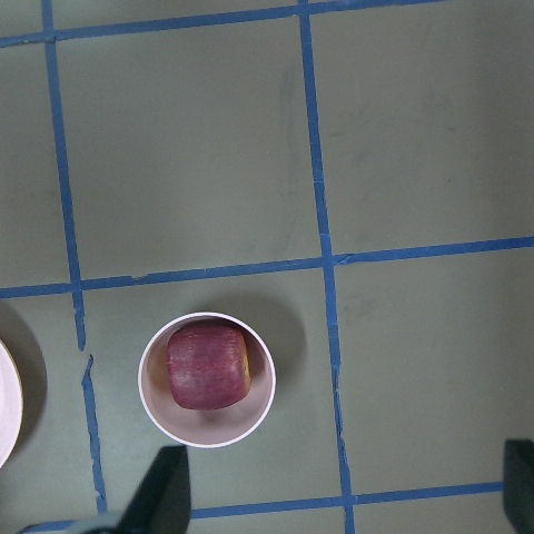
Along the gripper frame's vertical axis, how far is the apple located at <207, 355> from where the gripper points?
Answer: 4.7cm down
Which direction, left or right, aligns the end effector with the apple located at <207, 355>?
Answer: Left
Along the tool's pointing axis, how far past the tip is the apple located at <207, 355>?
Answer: 28.4cm
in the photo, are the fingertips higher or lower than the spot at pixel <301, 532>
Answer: Higher
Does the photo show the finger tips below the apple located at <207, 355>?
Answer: Yes
